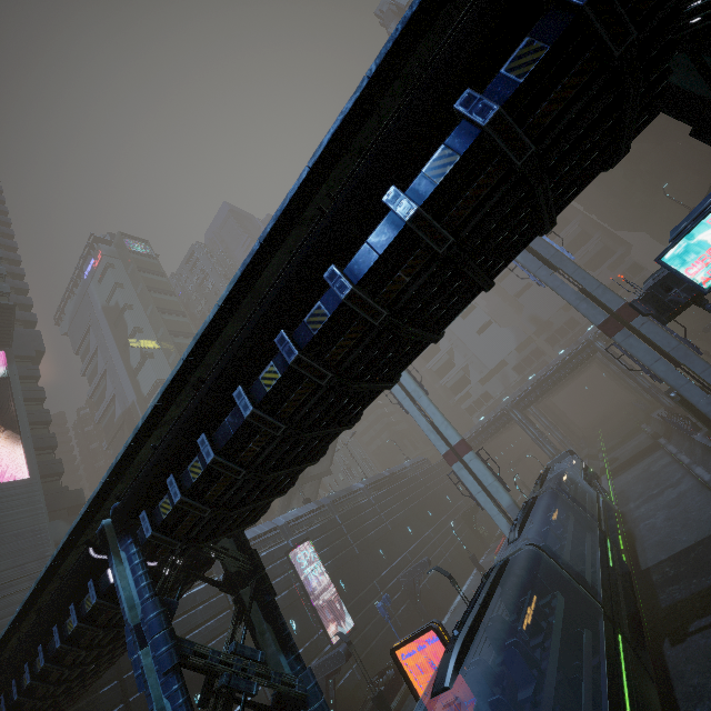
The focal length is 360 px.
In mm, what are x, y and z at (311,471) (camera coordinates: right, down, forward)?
(-4748, 12562, 38469)

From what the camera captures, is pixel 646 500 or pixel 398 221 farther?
pixel 646 500

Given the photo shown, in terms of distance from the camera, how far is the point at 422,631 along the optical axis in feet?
40.8

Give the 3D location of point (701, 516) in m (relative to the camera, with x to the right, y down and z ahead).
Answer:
(19.64, 9.11, 20.17)

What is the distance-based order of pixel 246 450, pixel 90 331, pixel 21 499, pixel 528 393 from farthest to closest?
pixel 90 331 > pixel 528 393 > pixel 21 499 > pixel 246 450

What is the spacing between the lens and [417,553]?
35.3 metres

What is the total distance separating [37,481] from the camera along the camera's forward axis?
28.8 metres

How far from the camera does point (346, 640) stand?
19.3 metres

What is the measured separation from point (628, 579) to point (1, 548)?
3819 cm

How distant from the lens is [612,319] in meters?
22.4

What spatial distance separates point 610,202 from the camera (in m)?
78.6

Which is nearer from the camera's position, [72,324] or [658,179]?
[658,179]

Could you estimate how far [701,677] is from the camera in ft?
38.2

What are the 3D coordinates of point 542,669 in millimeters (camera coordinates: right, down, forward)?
(4723, 7918, 8969)

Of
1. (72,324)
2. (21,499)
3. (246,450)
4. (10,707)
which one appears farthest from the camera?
(72,324)

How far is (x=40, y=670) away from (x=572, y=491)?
88.2ft

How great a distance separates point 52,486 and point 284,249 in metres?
39.9

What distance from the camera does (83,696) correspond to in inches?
590

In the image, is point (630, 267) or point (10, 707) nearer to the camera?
point (10, 707)

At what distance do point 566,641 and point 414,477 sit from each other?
116 ft

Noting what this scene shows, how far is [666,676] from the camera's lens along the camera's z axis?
12586 millimetres

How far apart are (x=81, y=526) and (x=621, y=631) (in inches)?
644

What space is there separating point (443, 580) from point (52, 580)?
3482cm
